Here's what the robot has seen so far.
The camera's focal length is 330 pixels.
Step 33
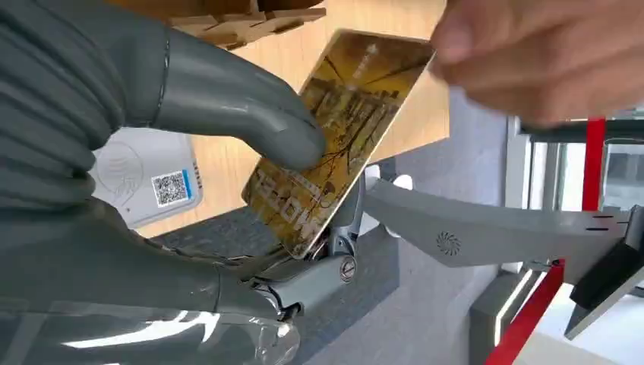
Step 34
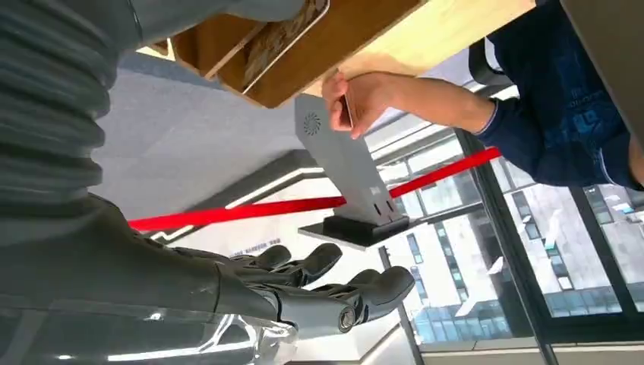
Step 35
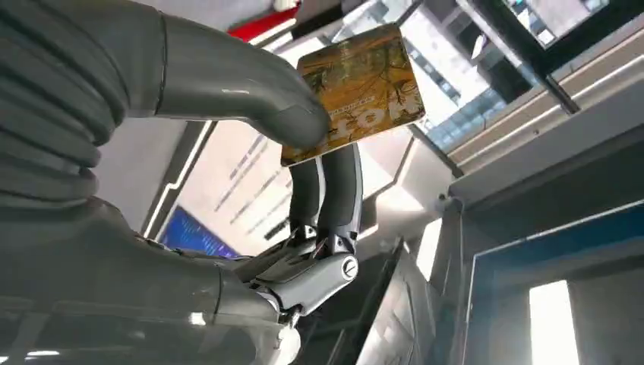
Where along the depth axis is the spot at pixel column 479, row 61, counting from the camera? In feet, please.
11 feet

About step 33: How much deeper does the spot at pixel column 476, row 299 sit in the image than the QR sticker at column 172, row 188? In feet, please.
9 feet

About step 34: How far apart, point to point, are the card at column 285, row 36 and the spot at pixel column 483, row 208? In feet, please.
12 feet

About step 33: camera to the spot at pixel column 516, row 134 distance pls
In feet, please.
10 feet

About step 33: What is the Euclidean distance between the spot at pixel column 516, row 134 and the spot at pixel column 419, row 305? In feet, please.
6 feet

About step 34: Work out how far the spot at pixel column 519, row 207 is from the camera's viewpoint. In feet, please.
11 feet

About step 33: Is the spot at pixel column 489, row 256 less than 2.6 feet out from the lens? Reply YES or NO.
NO

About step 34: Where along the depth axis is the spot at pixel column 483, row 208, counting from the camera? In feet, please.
11 feet

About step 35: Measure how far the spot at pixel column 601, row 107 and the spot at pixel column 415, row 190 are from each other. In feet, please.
5 feet

